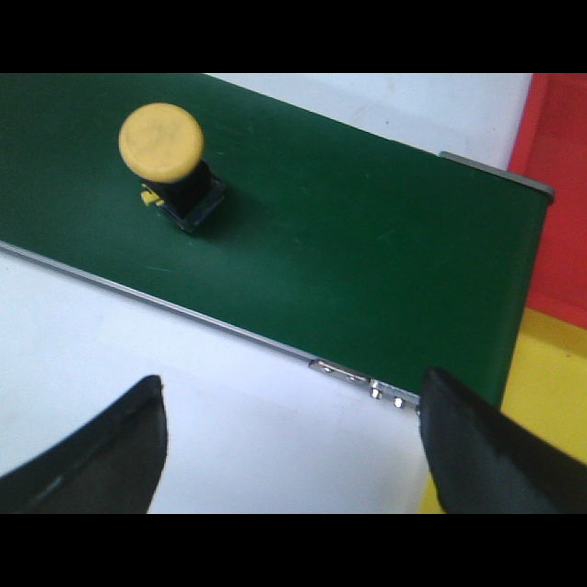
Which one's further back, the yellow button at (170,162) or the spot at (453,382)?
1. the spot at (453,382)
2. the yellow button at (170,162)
2
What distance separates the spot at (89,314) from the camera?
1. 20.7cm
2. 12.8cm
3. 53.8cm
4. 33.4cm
4
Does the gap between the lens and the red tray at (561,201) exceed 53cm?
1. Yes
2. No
2
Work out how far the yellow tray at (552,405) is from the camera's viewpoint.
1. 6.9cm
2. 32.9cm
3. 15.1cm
2
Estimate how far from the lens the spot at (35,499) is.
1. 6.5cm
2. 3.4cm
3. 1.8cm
1
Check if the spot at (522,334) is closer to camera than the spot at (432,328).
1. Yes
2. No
2
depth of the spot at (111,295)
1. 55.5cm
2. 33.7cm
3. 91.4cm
2
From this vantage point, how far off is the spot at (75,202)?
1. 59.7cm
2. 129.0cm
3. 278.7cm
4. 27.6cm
4
